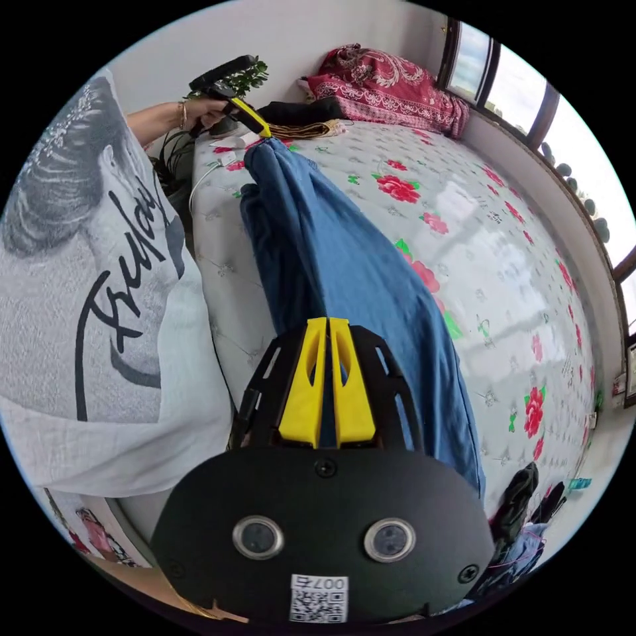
Question: How distant is pixel (401,462) from pixel (359,469) (cm)?
Answer: 1.3cm

Question: How far off is pixel (327,484) from pixel (302,481) (cm)?
Answer: 0.7cm

Question: Could you estimate how far pixel (327,484) is from the camera?
Options: 4.1cm | 6.1cm | 2.7cm
Answer: 4.1cm

Question: How far is pixel (399,477) from pixel (261,474)?
Options: 8.0cm | 4.0cm
Answer: 4.0cm

Question: How far is pixel (302,481) from where the picture was taken?
Options: 4.1cm | 8.2cm | 16.2cm
Answer: 4.1cm

Question: Camera-to-pixel (359,469) range?
Options: 6.8cm | 2.8cm | 10.5cm | 4.4cm
Answer: 4.4cm

